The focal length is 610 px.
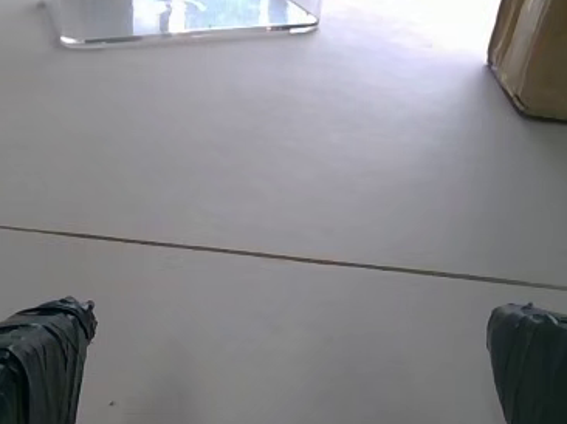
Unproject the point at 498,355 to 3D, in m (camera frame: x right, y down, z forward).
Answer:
(0.034, 0.023, 0.100)

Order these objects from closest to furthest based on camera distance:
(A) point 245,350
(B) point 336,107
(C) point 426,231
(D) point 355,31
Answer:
(A) point 245,350
(C) point 426,231
(B) point 336,107
(D) point 355,31

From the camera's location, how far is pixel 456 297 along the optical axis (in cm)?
18.1

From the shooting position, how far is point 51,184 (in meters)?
0.210

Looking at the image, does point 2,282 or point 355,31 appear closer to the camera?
point 2,282

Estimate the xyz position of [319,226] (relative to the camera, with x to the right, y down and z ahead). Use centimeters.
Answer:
(1.2, 0.5, 20.4)

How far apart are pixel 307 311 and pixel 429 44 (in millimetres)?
266

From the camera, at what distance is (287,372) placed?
14.9 centimetres

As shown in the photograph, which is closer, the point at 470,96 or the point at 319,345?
the point at 319,345

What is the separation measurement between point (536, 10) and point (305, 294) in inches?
6.99

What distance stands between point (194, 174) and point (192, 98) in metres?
0.070

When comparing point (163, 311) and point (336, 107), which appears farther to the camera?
point (336, 107)

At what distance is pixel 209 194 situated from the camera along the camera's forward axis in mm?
215

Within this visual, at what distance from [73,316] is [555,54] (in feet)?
0.802

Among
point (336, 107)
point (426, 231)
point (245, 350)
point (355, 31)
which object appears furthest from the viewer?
point (355, 31)

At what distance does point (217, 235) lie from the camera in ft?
0.640

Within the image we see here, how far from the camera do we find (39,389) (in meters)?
0.071

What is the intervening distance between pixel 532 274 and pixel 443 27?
0.265 m

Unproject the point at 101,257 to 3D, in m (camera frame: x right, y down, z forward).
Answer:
(-0.055, 0.014, 0.180)

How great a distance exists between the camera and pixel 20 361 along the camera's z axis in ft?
0.219

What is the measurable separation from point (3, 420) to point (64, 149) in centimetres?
18.6

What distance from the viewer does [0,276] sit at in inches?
6.64

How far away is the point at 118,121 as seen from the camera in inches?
10.15
